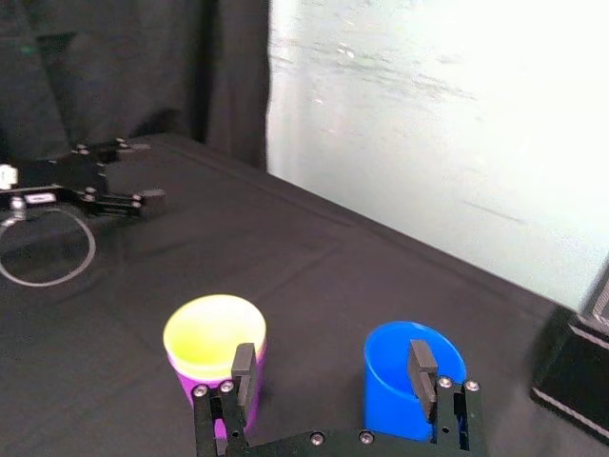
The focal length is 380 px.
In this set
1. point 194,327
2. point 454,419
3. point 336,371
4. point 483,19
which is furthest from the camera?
point 483,19

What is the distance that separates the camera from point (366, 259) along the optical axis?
1.553 ft

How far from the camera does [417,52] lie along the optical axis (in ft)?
2.236

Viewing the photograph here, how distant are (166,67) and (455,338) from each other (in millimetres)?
752

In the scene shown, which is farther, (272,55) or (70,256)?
(272,55)

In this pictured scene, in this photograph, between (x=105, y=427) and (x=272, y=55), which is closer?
(x=105, y=427)

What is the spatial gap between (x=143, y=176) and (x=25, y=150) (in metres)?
0.278

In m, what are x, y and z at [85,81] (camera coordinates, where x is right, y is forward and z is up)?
(-0.440, 0.733, 0.302)

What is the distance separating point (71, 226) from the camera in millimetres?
515

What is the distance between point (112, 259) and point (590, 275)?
2.361ft

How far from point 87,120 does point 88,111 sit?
18 mm

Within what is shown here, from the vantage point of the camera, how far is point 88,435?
27.6cm

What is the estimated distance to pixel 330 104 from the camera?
0.868 meters

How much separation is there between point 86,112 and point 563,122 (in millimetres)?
868

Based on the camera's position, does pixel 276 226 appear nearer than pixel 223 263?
No

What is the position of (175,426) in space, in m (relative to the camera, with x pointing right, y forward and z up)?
(-0.101, 0.283, -0.146)

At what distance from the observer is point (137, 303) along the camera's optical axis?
0.394 m

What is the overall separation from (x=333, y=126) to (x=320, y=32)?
20.1cm

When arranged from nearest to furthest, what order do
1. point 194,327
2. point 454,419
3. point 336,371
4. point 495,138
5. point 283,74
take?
point 454,419, point 194,327, point 336,371, point 495,138, point 283,74

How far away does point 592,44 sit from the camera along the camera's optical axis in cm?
50.7

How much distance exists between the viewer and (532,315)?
0.398 meters

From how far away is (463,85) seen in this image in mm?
644

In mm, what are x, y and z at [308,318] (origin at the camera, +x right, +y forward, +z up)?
(1, 385, -86)
